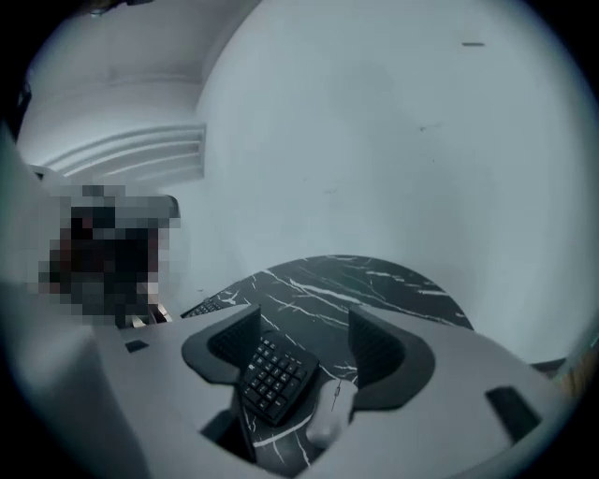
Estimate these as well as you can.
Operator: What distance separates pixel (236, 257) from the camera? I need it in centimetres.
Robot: 156.8 centimetres.
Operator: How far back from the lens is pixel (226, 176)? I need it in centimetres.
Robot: 108.5 centimetres.
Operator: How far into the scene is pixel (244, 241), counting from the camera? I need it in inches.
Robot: 49.4 inches.
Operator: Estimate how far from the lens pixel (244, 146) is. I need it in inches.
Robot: 31.5 inches.
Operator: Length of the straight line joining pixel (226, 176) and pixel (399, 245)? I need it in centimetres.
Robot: 131.2 centimetres.
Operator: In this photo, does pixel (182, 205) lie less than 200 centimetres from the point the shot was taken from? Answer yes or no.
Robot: Yes.
